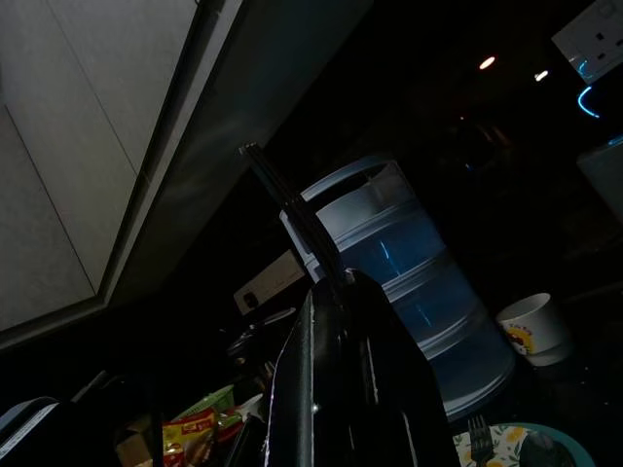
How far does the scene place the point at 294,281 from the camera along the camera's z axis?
1012 millimetres

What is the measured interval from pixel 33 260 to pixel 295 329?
1.311 metres

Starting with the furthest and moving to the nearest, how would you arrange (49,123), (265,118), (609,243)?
1. (49,123)
2. (265,118)
3. (609,243)

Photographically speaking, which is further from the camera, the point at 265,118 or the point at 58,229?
the point at 58,229

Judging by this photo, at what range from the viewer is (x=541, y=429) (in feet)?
1.204

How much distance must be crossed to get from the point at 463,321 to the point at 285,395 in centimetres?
56.6

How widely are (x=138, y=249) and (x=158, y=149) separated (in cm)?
38.6

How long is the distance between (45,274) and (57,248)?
0.270 feet

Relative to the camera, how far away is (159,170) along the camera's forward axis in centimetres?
71.2

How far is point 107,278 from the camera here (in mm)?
1126

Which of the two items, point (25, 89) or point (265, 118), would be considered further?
point (25, 89)

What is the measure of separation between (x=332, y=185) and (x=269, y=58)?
0.686ft

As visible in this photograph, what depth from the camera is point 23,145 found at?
3.839ft

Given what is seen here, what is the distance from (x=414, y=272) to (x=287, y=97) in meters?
0.404

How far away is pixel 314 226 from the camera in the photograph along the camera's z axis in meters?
0.078

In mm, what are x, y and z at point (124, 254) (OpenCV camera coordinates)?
(-477, 91, 976)

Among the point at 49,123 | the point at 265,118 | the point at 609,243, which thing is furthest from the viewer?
the point at 49,123

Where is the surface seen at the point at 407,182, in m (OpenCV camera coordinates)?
(0.159, -0.061, 0.665)

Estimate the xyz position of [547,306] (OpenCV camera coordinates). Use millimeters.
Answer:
(328, 125, 544)

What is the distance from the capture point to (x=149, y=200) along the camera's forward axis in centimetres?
78.4

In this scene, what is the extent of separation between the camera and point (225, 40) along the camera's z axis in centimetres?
47.7

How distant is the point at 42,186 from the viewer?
116.8 cm

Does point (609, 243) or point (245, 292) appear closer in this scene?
point (609, 243)
